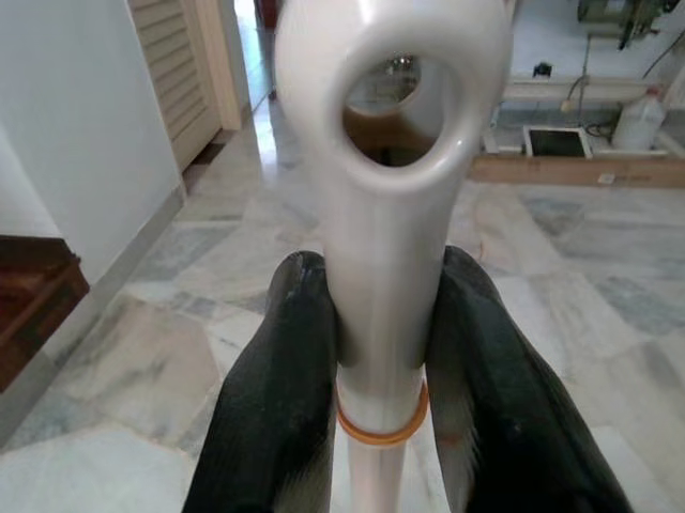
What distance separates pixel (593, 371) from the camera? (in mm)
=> It's about 963 mm away.
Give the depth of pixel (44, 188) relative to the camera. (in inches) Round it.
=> 37 in or so.
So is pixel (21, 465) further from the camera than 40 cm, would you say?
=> yes
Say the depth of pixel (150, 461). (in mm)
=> Maybe 837 mm.
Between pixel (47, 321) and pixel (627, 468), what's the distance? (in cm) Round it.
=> Close to 122 cm.
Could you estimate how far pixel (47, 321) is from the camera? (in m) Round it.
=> Estimated at 0.97 m.
